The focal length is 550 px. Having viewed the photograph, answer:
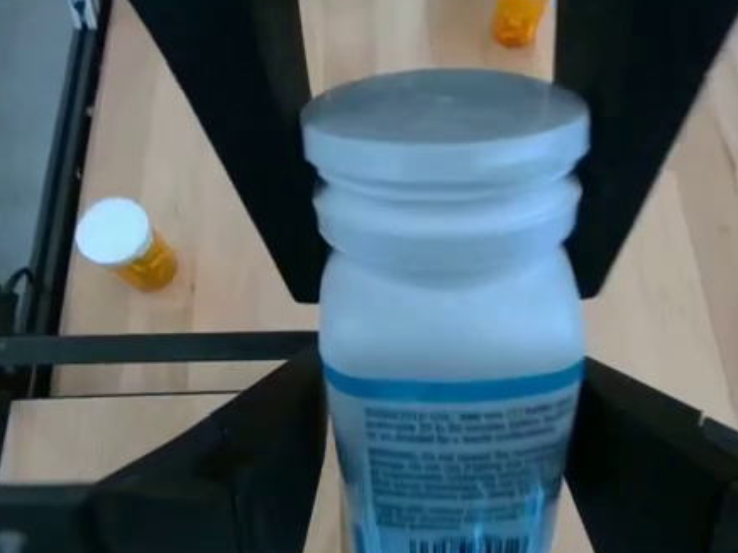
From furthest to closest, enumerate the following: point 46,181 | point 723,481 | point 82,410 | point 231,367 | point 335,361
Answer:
point 46,181, point 231,367, point 82,410, point 335,361, point 723,481

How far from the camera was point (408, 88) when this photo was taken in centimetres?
8.4

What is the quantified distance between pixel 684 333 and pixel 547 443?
37.0cm

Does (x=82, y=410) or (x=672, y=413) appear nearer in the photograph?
(x=672, y=413)

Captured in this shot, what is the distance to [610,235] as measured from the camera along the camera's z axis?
0.263 feet

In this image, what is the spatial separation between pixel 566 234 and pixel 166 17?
5.8cm

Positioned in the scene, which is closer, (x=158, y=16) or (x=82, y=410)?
(x=158, y=16)

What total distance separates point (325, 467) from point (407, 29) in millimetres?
380

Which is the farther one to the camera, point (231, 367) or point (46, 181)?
point (46, 181)

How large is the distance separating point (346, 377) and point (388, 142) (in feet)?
0.114

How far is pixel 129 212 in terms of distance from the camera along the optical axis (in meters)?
0.353

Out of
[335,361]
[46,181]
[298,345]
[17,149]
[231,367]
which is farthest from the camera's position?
[17,149]

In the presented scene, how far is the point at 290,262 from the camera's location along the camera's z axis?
88 millimetres

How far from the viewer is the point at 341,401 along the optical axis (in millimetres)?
83

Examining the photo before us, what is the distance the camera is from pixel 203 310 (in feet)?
1.316

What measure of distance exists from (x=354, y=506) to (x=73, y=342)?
0.522 ft

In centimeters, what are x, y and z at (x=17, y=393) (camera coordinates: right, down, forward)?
(-22.4, 7.5, 35.2)

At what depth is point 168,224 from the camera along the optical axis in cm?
42.6

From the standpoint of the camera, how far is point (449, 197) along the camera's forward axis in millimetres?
67

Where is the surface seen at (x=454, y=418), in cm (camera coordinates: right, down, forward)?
(1.2, 2.0, 7.7)

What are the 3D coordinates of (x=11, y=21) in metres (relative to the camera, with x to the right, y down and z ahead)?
(-1.003, -0.717, 1.560)

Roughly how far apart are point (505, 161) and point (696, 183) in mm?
446

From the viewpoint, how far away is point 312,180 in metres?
0.079
